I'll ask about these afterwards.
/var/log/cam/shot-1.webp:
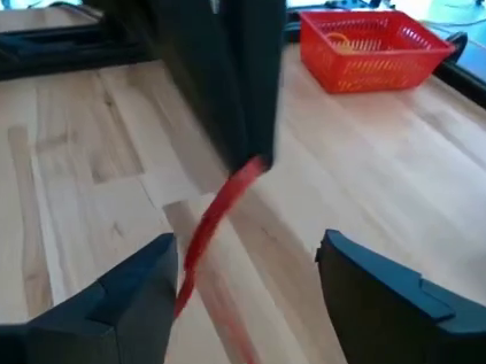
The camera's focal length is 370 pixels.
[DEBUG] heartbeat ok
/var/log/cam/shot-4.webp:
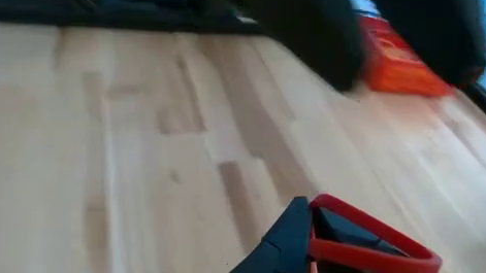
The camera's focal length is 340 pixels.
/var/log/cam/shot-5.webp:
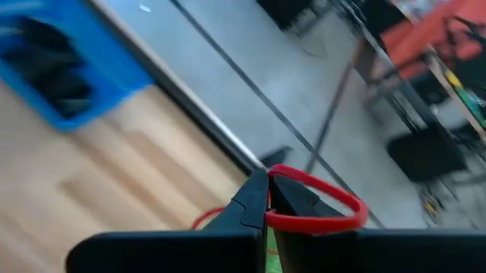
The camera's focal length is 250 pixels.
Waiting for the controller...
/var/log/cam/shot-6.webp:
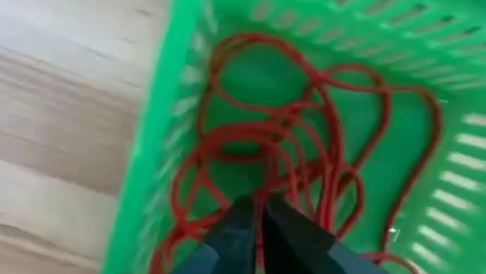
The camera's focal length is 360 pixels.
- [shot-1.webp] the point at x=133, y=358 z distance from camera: 6.4 centimeters
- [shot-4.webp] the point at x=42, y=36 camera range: 38.9 centimeters
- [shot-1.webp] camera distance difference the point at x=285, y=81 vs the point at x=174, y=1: 37.1 centimeters
